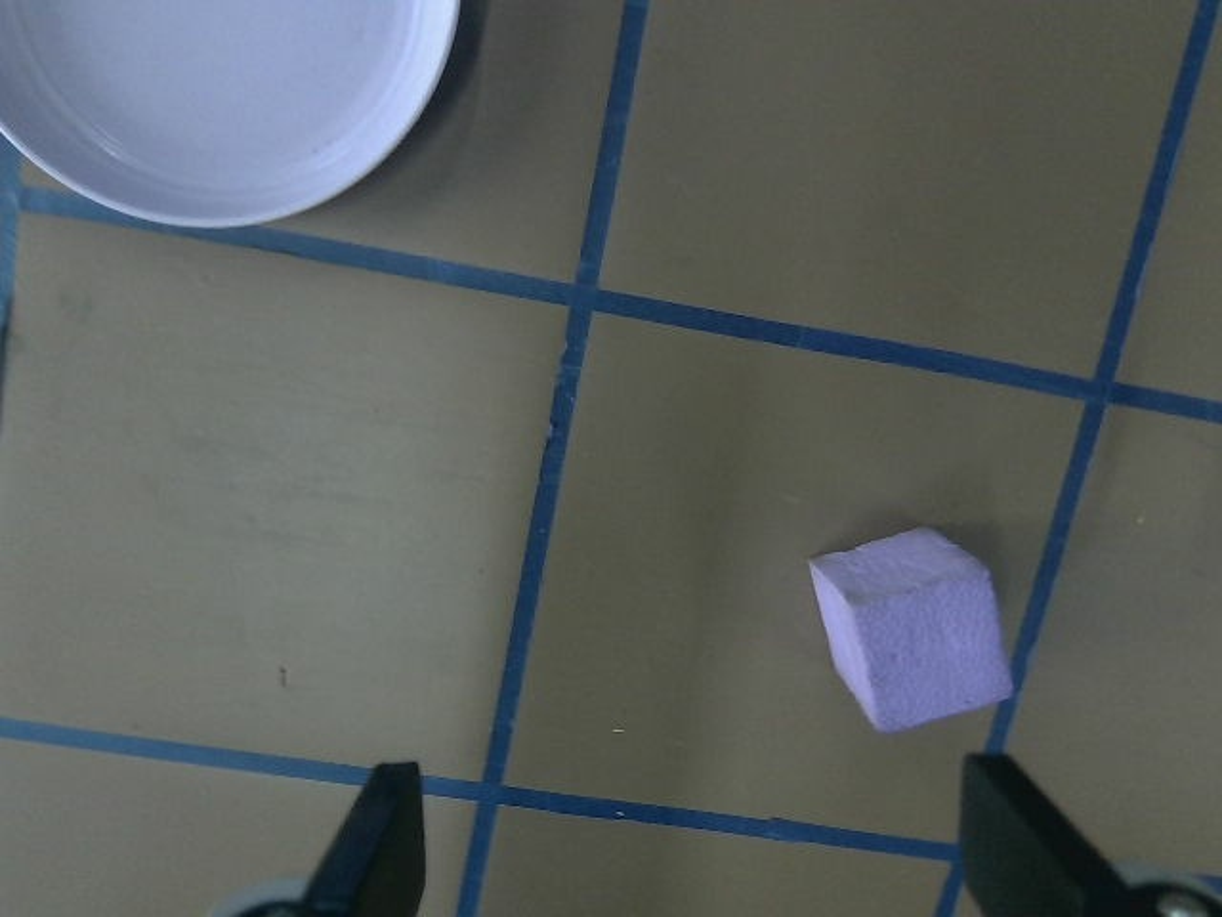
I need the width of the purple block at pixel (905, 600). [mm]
73
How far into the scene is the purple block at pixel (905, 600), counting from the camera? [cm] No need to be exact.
35
